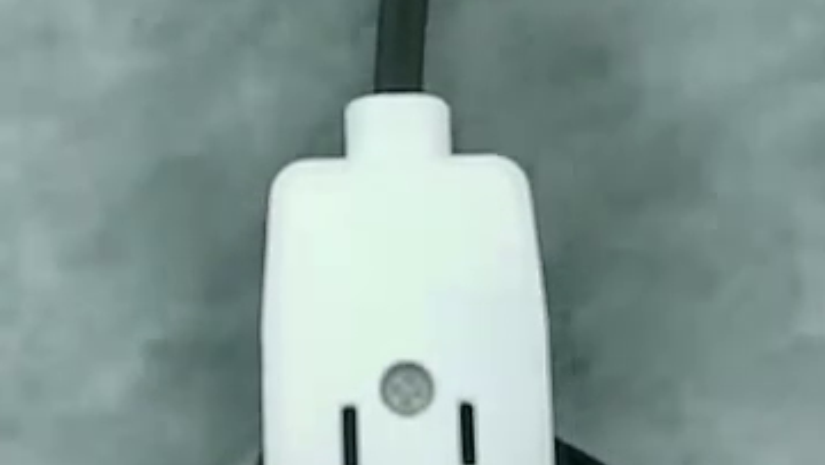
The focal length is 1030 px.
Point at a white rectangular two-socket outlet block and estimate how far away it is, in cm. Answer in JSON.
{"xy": [406, 347], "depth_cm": 10.1}
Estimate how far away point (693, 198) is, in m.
0.128
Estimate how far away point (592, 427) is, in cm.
13.2
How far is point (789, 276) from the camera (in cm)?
13.1
